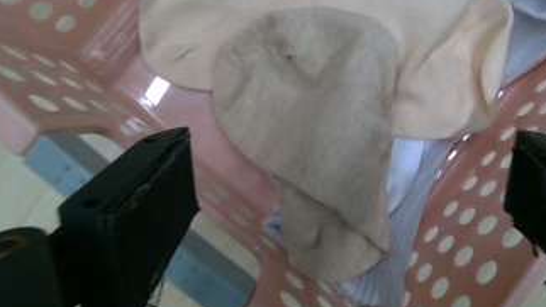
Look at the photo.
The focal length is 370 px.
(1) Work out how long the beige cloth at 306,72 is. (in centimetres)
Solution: The span of the beige cloth at 306,72 along its longest direction is 11.4 cm.
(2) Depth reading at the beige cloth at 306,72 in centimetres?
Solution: The camera is separated from the beige cloth at 306,72 by 16.9 cm.
